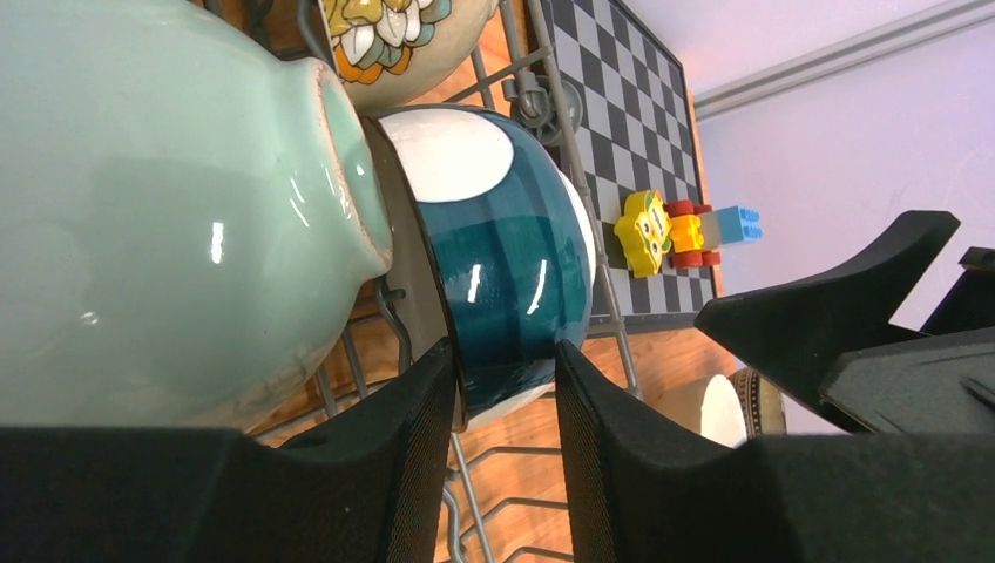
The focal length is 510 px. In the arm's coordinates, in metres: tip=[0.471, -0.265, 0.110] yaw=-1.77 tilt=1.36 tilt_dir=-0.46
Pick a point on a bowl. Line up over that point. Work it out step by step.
Bowl: at (492, 270)
Going straight down, the gripper lands at: (504, 349)
Gap right in the picture ≈ -0.022 m
Gap up in the picture ≈ 0.015 m
Picture right, in the arm's axes = (cos(yaw), sin(yaw)) = (cos(-1.77), sin(-1.77)) = (-0.198, -0.980)
Picture up, in the arm's axes = (-sin(yaw), cos(yaw)) = (0.980, -0.198)
Move = gap right × picture right + gap up × picture up = -0.022 × (-0.198, -0.980) + 0.015 × (0.980, -0.198) = (0.019, 0.019) m
New position = tip + move = (0.471, -0.265) + (0.019, 0.019) = (0.490, -0.246) m
Length of the move = √(0.019² + 0.019²) = 0.027 m
Lined up already (within 0.02 m)? 0.027 ≥ 0.02, so no
